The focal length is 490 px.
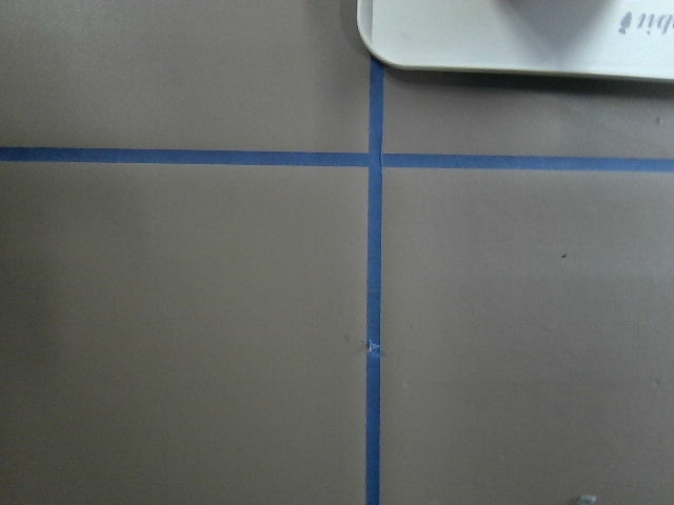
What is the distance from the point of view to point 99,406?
1.122 feet

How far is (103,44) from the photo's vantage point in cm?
34.1

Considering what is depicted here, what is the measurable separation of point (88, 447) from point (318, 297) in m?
0.19

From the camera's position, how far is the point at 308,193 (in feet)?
1.14

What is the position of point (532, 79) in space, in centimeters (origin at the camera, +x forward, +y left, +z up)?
(35.0, -13.9, 12.6)

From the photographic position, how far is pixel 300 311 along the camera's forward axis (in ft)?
1.14

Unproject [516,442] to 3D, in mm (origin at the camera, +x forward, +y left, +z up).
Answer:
(352, -129, -135)

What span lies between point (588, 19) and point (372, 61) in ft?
0.52

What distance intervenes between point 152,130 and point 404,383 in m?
0.25

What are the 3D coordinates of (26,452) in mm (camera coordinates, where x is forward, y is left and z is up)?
(340, 217, -138)

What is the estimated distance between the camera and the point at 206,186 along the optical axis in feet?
1.13

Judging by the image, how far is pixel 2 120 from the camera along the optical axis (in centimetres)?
33.9

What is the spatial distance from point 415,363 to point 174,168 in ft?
0.72

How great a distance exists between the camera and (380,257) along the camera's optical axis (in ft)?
1.14

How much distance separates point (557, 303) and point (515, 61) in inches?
6.88

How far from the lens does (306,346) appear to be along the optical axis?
0.35 meters

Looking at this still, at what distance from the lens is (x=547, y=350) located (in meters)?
0.35

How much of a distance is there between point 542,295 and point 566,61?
0.548 ft
